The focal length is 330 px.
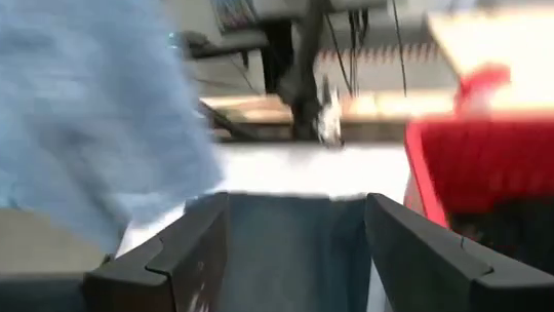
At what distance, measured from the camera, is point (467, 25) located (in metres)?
1.034

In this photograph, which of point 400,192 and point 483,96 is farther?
point 400,192

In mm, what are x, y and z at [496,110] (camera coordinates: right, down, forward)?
(328, -69, 504)

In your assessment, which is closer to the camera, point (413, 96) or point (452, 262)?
point (452, 262)

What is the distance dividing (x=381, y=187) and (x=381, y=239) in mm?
641

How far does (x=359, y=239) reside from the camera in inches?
20.30

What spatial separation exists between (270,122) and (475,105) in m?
0.471

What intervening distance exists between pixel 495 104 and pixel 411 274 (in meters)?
0.532

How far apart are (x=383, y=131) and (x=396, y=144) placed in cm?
4.2

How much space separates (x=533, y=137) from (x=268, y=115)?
0.551 metres

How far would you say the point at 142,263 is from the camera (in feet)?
0.201

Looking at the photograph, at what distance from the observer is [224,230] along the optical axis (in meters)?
0.095

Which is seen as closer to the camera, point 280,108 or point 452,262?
point 452,262

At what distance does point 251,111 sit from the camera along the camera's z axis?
88.4 cm

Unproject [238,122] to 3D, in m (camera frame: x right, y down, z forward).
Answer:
(-0.101, -0.087, 0.860)

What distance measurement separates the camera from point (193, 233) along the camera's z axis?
0.075 m

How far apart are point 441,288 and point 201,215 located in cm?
5.8

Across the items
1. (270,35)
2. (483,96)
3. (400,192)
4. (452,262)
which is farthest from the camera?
(270,35)

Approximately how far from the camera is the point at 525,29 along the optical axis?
0.983 m

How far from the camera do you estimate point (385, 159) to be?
0.758 m

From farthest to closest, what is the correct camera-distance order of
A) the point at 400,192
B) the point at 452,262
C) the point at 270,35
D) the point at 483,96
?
the point at 270,35 > the point at 400,192 > the point at 483,96 > the point at 452,262

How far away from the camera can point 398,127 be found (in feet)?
2.641

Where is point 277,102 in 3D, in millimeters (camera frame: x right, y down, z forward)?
(1, -147, 903)
